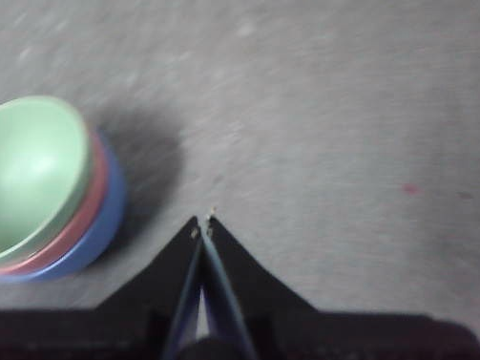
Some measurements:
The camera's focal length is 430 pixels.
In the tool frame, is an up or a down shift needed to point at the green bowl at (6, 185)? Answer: Down.
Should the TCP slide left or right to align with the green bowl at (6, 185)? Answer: Left.
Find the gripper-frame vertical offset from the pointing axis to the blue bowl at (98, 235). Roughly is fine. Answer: 11 centimetres down.
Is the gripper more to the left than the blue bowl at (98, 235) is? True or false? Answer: False.
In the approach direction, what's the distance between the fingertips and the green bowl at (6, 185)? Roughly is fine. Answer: Roughly 24 centimetres.
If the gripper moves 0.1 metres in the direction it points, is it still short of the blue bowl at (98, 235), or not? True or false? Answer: True.
